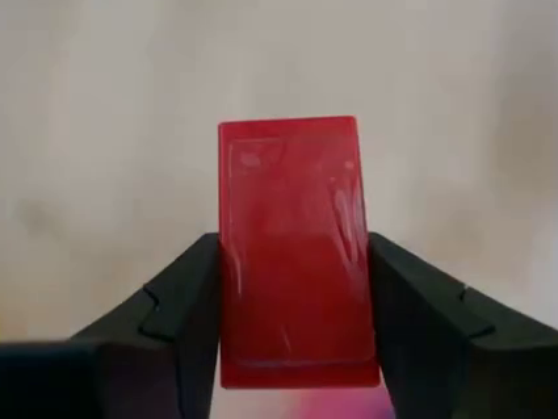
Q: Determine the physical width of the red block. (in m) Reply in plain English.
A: Best guess: 0.032m.
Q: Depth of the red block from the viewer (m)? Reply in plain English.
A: Depth: 0.089m.
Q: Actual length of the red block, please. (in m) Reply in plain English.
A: 0.058m, roughly.
